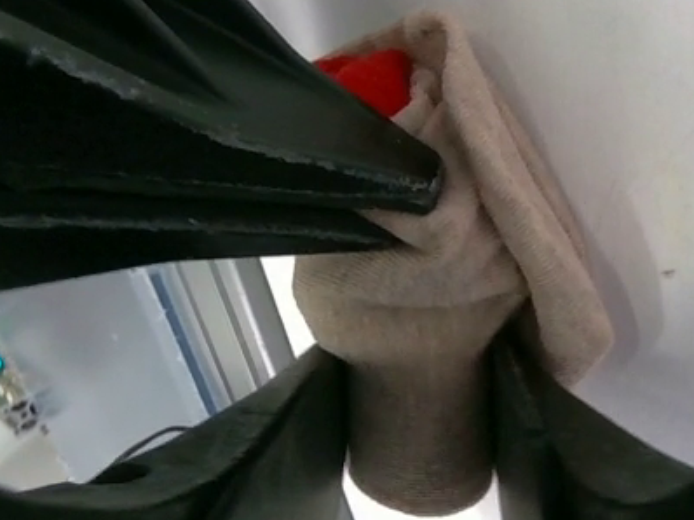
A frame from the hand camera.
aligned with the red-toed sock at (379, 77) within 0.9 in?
Nope.
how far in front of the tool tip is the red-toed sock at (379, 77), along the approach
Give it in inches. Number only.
0.8
